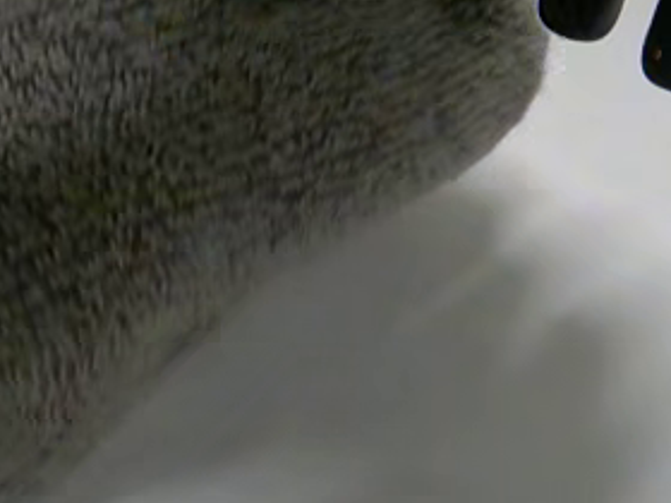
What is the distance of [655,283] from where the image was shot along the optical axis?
0.745 ft

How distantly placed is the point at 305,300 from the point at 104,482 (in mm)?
62

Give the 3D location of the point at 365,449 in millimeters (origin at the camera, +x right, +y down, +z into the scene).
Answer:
(5, 33, 158)

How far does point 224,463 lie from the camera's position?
0.15 metres

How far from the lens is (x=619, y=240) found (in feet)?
0.79

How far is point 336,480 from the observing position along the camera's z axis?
0.495 ft

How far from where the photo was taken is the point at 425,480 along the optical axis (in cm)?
15.6

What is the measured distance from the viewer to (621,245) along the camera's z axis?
239 mm

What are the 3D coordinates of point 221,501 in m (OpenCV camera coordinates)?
(-0.017, 0.038, 0.142)

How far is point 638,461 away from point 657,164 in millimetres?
137

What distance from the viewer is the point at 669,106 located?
0.33m

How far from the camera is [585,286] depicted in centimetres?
21.8

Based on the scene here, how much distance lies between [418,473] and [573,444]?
3.4 cm

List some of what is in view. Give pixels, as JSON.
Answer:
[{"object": "towel", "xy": [154, 137]}]
